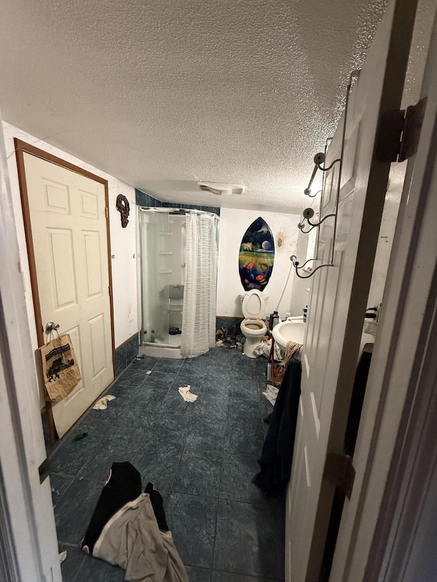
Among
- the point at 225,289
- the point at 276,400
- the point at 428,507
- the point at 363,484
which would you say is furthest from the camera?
the point at 225,289

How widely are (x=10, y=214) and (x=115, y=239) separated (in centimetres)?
195

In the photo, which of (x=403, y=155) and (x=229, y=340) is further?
(x=229, y=340)

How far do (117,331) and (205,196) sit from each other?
1901mm

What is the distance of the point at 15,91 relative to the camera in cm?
94

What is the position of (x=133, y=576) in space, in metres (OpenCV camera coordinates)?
(-0.38, 1.29, 1.01)

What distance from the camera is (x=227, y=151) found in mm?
1425

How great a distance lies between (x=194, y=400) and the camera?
2.25 meters

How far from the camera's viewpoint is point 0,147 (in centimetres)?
48

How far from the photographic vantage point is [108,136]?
1320 mm

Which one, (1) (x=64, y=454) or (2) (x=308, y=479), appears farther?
(1) (x=64, y=454)

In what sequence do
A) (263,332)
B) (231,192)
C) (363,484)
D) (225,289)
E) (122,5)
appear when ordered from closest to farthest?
(363,484), (122,5), (231,192), (263,332), (225,289)

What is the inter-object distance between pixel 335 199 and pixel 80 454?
2.25 m

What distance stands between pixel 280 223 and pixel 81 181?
2.66 metres

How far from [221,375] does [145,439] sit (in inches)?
44.6

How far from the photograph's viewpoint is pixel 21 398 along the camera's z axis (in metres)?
0.55

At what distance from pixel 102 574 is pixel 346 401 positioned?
57.7 inches

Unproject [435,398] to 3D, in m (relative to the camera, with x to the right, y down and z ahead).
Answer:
(0.33, 0.16, 0.34)

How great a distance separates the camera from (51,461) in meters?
1.60

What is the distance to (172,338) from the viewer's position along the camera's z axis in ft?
11.1

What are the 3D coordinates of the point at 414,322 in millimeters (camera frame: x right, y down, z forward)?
(312, 50, 357)

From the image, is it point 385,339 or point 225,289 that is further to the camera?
point 225,289

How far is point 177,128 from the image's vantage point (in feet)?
3.88
